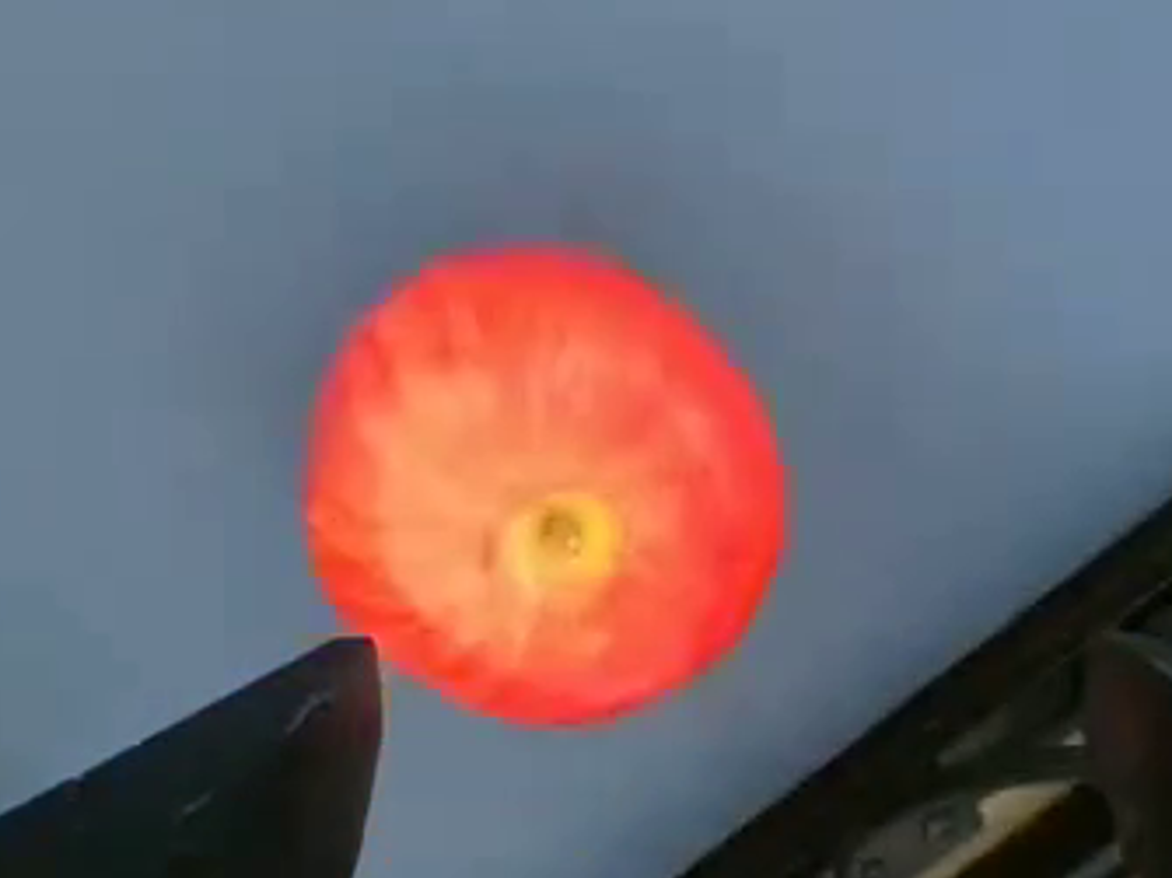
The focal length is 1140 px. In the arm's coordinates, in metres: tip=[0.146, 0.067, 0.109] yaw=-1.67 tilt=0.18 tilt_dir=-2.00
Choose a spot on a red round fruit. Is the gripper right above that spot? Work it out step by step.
Red round fruit: pixel (544, 480)
Spot straight below the gripper: (636, 483)
Offset right in the picture ≈ -0.012 m
Offset up in the picture ≈ 0.002 m
Picture right, in the arm's axes = (cos(yaw), sin(yaw)) = (cos(-1.67), sin(-1.67)) = (-0.099, -0.995)
Picture up, in the arm's axes = (-sin(yaw), cos(yaw)) = (0.995, -0.099)
Move = offset right × picture right + offset up × picture up = -0.012 × (-0.099, -0.995) + 0.002 × (0.995, -0.099) = (0.003, 0.012) m
New position = tip + move = (0.146, 0.067) + (0.003, 0.012) = (0.149, 0.079) m
Distance to move = √(0.003² + 0.012²) = 0.012 m
Lined up (within 0.02 m)? 0.012 < 0.02, so yes
